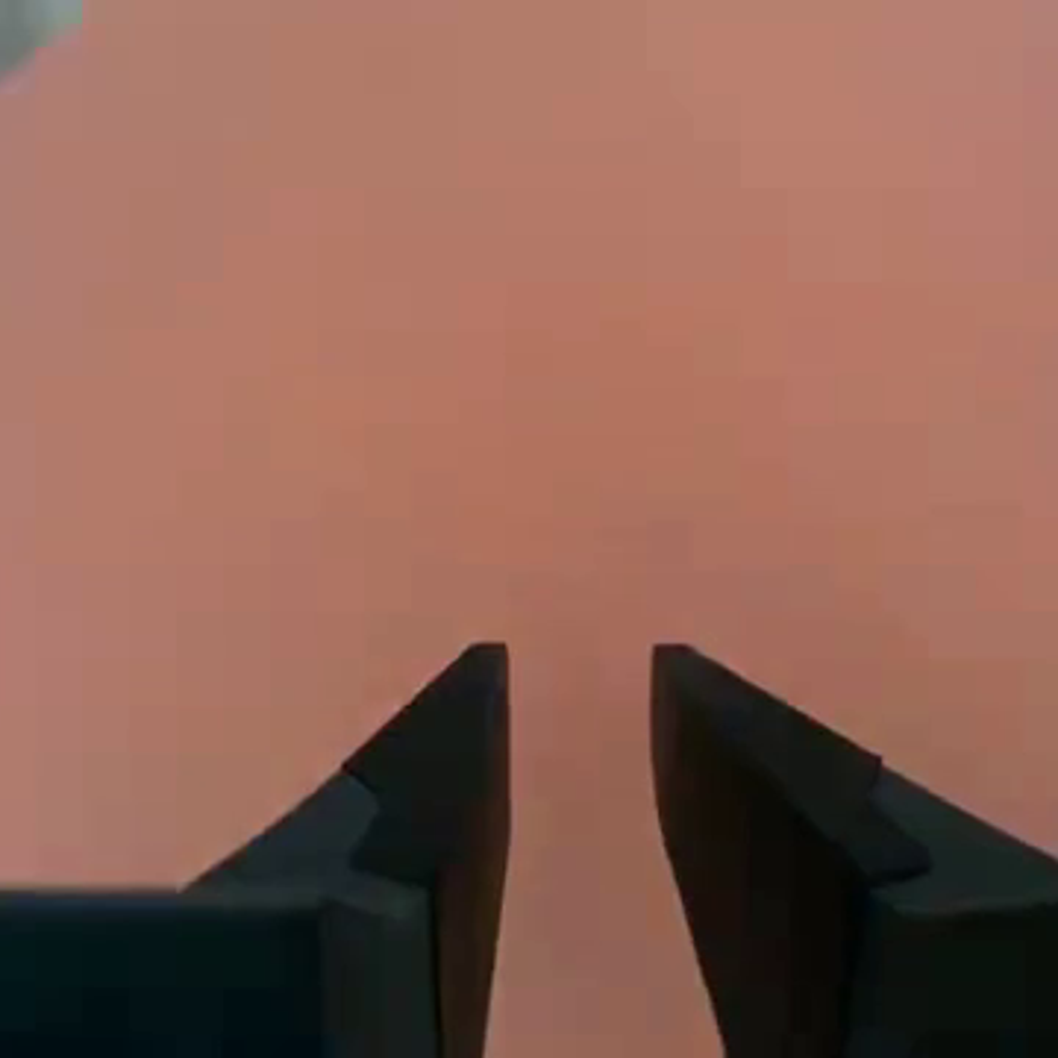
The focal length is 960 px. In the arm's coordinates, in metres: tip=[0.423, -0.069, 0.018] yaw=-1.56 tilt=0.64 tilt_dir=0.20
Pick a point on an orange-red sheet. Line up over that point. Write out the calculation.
Orange-red sheet: at (577, 589)
Spot straight below the gripper: (607, 712)
Offset right in the picture ~ -0.004 m
Offset up in the picture ~ 0.018 m
Picture right, in the arm's axes = (cos(yaw), sin(yaw)) = (cos(-1.56), sin(-1.56)) = (0.011, -1.000)
Picture up, in the arm's axes = (-sin(yaw), cos(yaw)) = (1.000, 0.011)
Move = offset right * picture right + offset up * picture up = -0.004 * (0.011, -1.000) + 0.018 * (1.000, 0.011) = (0.018, 0.004) m
New position = tip + move = (0.423, -0.069) + (0.018, 0.004) = (0.441, -0.065) m
Distance to move = sqrt(0.018**2 + 0.004**2) = 0.018 m
Lined up before the move (within 0.02 m)? 0.018 < 0.02, so yes
